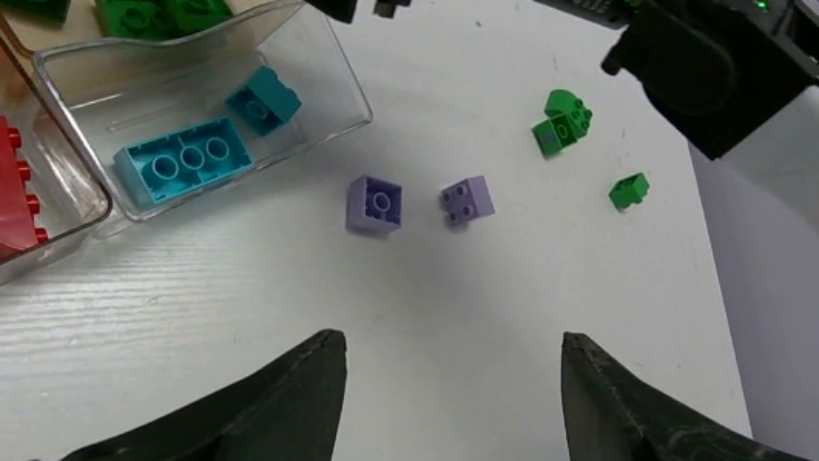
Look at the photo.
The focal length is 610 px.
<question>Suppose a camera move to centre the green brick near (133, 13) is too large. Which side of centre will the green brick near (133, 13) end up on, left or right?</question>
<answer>Right</answer>
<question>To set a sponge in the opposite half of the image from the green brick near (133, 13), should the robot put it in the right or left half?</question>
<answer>Right</answer>
